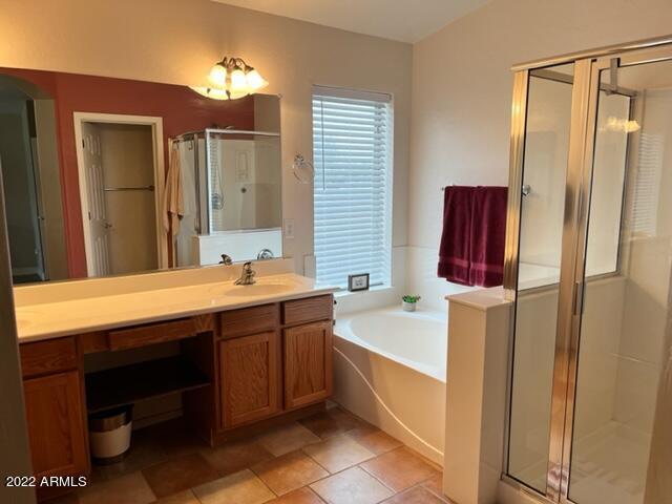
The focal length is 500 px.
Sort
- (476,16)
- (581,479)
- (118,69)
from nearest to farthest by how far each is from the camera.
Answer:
(581,479) → (118,69) → (476,16)

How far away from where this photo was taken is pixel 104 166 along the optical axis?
2537 millimetres

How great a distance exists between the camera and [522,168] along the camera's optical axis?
82.1 inches

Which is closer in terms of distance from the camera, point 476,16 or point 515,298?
point 515,298

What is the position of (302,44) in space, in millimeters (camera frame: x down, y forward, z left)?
(-1311, 3145, 209)

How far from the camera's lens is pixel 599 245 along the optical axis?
2.26 meters

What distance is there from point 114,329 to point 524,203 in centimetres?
186

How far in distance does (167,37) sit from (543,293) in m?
2.30

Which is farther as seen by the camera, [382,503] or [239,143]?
[239,143]

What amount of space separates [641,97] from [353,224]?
1945mm

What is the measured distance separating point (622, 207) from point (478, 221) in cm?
91

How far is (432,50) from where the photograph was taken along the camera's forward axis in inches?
138

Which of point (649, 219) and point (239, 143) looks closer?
point (649, 219)

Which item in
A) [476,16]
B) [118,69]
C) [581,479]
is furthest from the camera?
[476,16]

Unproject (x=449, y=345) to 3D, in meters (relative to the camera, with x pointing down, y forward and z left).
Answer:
(0.41, 2.15, -0.49)

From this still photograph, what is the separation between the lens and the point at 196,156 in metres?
2.86

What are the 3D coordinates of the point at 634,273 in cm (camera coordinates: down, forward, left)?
(11, 244, -147)

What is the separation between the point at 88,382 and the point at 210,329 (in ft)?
2.34

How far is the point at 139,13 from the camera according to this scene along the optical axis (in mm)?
2574

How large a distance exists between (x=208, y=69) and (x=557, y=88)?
1.85m

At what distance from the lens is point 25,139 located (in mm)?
2320

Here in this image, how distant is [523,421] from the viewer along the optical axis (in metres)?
2.17

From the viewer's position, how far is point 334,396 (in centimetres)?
317
